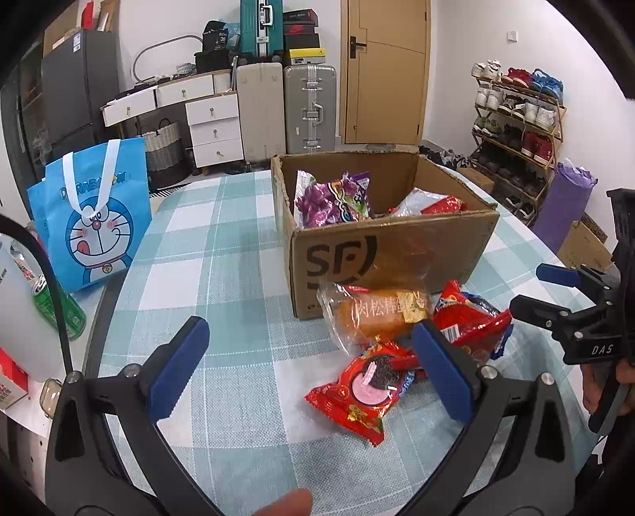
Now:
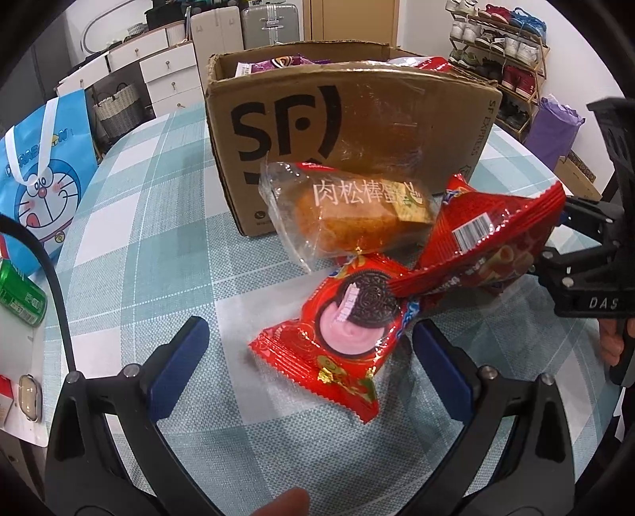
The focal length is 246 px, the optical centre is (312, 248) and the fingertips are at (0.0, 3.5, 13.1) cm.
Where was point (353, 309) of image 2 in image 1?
[372, 378]
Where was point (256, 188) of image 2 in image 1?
[315, 294]
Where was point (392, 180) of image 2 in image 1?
[405, 290]
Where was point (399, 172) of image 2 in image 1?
[412, 281]
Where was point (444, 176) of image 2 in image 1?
[444, 280]
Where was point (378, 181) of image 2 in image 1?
[395, 296]
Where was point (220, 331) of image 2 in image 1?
[277, 382]
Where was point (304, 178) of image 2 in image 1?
[349, 298]
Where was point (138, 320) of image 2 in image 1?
[209, 366]
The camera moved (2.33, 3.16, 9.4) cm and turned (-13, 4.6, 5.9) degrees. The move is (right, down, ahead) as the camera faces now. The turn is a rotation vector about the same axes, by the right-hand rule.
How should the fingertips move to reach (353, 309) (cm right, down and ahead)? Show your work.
Match in image 1: (372, 378)
Lens distortion: too large to triangulate
Depth ≈ 14.1 cm
Right of the camera ≈ 2.5 cm
Down from the camera ≈ 3.6 cm
From the fingertips = (right, down, depth) - fingertips = (2.5, 3.6, 14.1) - (0.0, 3.5, 13.1) = (2.5, 0.1, 1.0) cm
Would the fingertips close on that exact spot? maybe
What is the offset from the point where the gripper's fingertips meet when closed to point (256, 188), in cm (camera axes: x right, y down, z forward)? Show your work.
Match in image 1: (315, 294)
Lens distortion: too large to triangulate
Depth ≈ 17.4 cm
Right of the camera ≈ -4.1 cm
Down from the camera ≈ -4.4 cm
From the fingertips = (right, down, depth) - fingertips = (-4.1, -4.4, 17.4) - (0.0, 3.5, 13.1) = (-4.1, -7.9, 4.3) cm
Would the fingertips close on that exact spot? no
